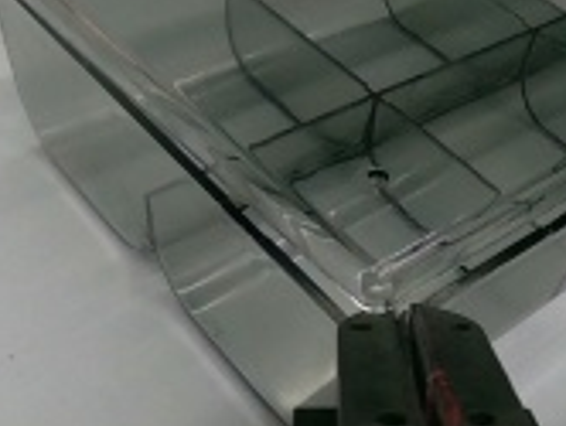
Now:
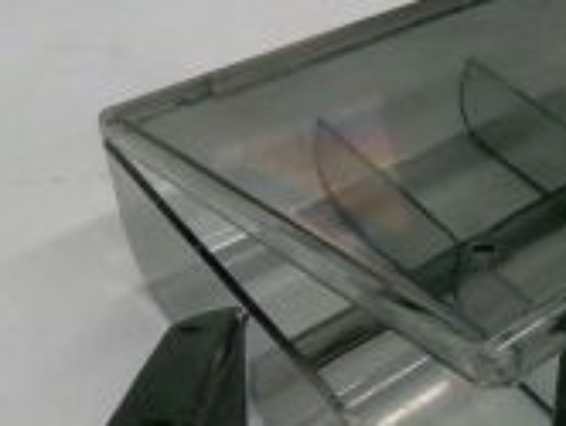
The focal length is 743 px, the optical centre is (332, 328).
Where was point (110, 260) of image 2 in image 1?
[2, 123]
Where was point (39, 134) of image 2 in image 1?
out of view
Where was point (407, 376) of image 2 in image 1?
hidden
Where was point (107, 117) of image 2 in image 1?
out of view
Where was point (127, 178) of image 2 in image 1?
[10, 2]
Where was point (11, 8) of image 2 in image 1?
out of view
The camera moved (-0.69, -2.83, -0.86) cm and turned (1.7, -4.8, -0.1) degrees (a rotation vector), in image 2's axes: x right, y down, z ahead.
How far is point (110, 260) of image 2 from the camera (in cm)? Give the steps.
Match in image 1: (2, 123)
Lens distortion: small
Without the rotation = (2, 123) rotated by (-1.7, 4.8, 0.1) degrees = (76, 152)
Disparity in y = 152 − 260 = -108 px
Pixels from centre = 152 − 328 = -176 px
Depth = (focal length × move down − pixels from centre × move ahead) / disparity = (743 × (-2.83) − (-176) × (-0.86)) / (-108) = (-2102.69 − 151.36) / (-108) = -2254.05 / (-108) = 20.9 cm
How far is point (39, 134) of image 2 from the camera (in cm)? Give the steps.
Match in image 1: out of view, so can't triangulate
Estimated depth ≈ 23.7 cm
